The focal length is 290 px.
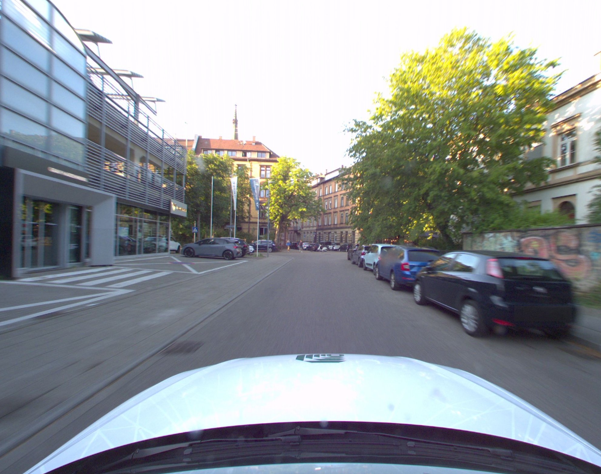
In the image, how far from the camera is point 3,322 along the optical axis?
17.5ft

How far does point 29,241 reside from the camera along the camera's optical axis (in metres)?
10.1

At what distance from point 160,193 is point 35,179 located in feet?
36.7

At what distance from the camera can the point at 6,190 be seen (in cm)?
872

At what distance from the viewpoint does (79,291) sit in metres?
8.03

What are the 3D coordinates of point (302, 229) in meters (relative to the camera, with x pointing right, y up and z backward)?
(0.72, 1.89, -79.85)

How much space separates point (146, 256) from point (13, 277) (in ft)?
38.7

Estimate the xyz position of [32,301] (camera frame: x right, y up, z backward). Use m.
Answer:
(-5.82, -1.39, -6.76)

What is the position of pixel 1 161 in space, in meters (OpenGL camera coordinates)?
(-9.91, 2.46, -10.43)

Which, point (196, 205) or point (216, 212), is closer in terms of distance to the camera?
point (196, 205)

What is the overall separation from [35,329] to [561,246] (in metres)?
13.0

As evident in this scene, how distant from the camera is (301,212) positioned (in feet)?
151

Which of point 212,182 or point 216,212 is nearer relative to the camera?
point 212,182

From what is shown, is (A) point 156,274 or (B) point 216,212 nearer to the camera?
(A) point 156,274

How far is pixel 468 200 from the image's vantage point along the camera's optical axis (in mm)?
15132

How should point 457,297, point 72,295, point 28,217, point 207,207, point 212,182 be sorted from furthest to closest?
point 207,207 > point 212,182 > point 28,217 > point 72,295 > point 457,297

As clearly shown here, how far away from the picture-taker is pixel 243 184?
4166cm

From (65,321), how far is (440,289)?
23.8ft

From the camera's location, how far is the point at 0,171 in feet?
33.7

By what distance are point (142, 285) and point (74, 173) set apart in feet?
19.5

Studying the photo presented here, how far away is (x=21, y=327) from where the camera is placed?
5.06 m

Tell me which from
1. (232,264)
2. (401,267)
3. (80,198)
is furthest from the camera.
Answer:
(232,264)

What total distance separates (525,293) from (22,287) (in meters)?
11.3
